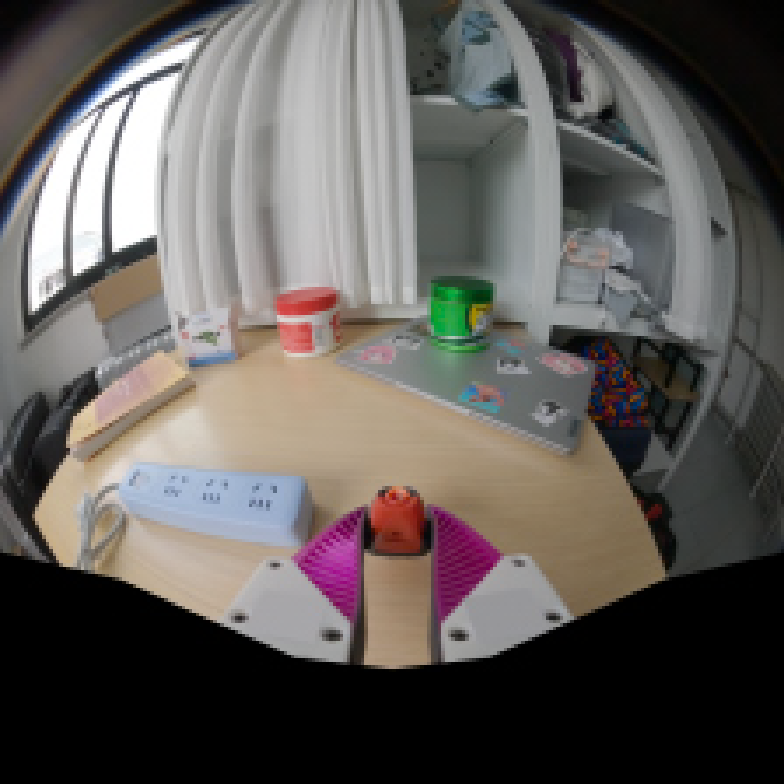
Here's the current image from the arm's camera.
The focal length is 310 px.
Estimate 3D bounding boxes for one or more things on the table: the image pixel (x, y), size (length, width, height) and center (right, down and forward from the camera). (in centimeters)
light blue power strip: [225, 505]; [19.8, 4.5, 3.4]; [-15.4, 9.1, 19.5] cm

